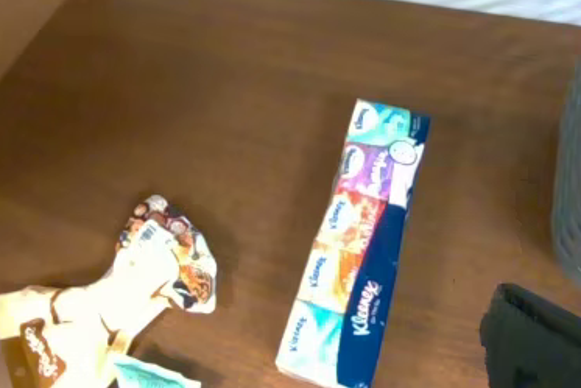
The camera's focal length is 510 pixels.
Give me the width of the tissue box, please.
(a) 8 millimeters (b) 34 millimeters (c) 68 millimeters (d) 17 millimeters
(c) 68 millimeters
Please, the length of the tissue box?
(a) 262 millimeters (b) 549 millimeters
(a) 262 millimeters
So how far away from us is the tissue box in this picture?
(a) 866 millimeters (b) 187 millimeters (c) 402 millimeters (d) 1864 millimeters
(c) 402 millimeters
